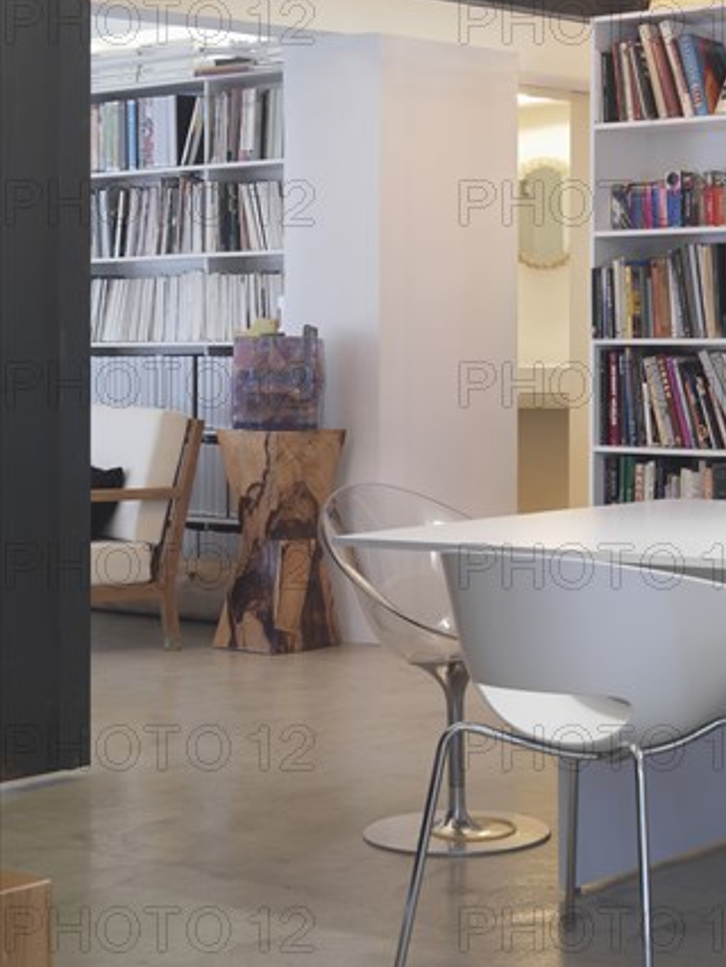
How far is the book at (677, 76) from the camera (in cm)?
729.3
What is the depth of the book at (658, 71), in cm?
733.2
